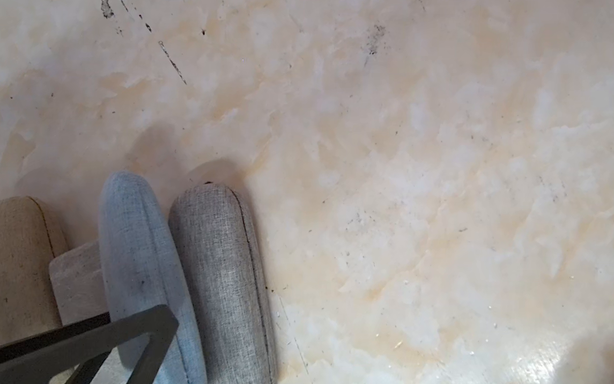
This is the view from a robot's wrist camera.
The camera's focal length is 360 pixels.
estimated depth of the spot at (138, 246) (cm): 23
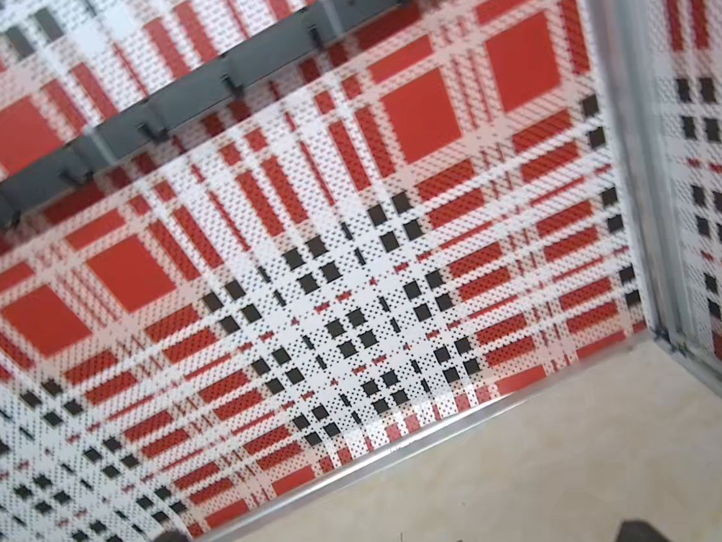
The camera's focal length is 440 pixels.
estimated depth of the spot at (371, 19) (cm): 43
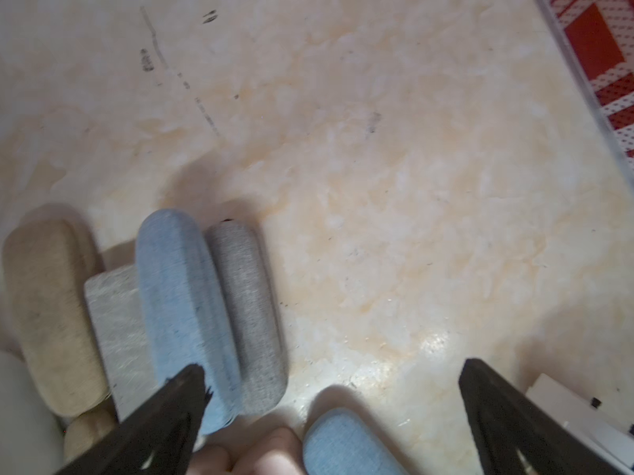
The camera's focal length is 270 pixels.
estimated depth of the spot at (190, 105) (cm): 28
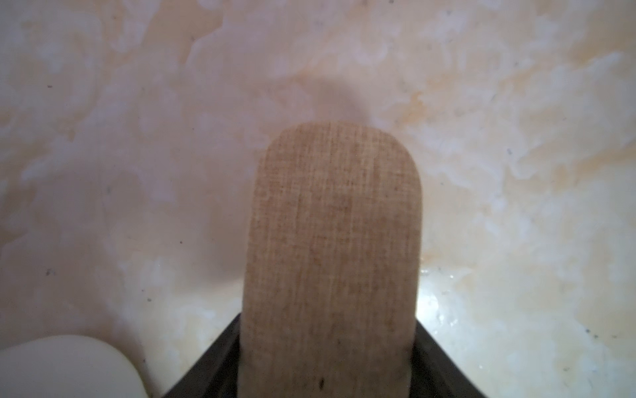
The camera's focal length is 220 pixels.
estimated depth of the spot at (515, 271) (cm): 12
